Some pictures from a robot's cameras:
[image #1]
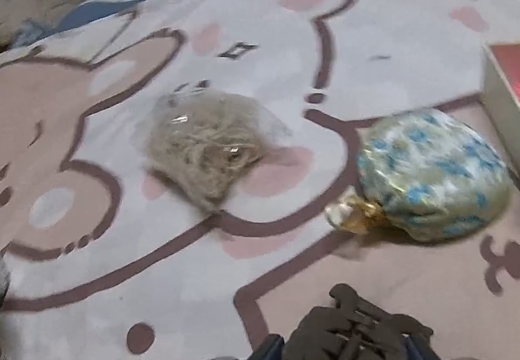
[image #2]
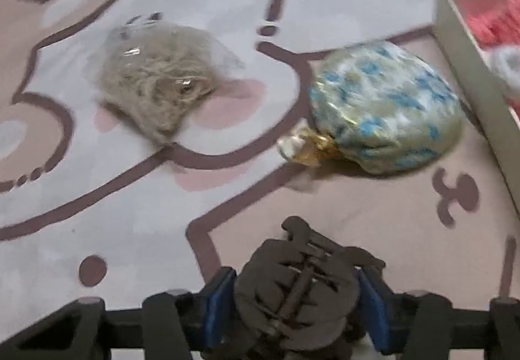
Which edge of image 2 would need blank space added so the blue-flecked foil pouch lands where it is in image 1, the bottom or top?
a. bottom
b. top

b. top

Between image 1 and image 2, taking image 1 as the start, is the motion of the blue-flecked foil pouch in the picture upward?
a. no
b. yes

b. yes

